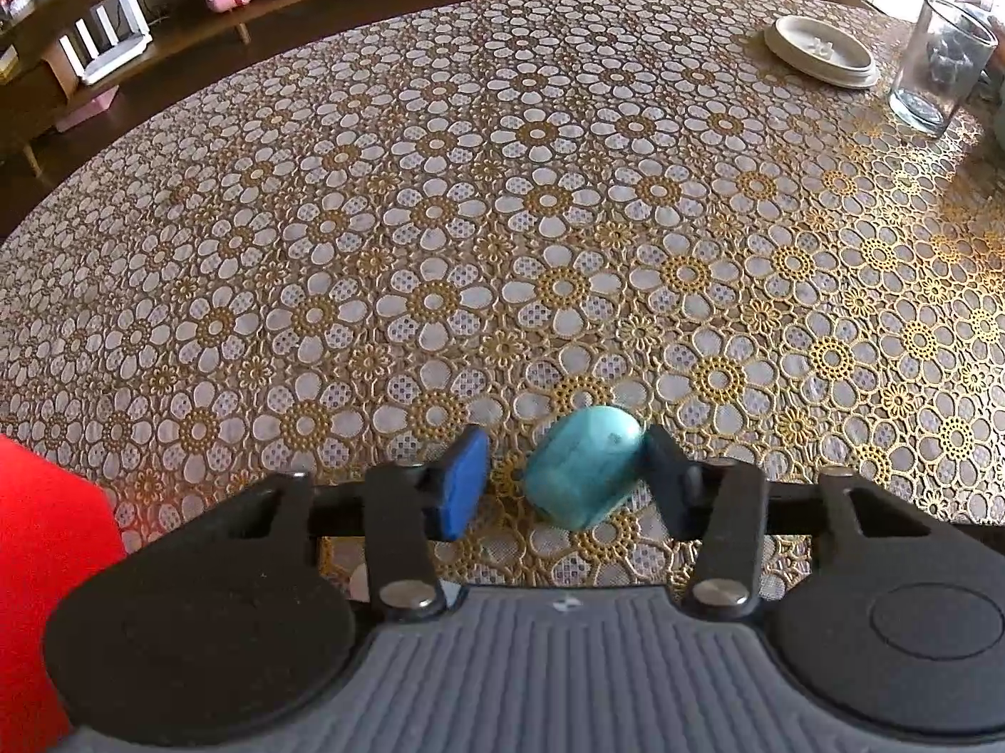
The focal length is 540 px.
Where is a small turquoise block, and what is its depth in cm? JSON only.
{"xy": [579, 473], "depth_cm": 14.4}
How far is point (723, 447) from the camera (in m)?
0.170
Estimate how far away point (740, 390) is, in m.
0.181
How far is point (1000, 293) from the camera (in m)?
0.207
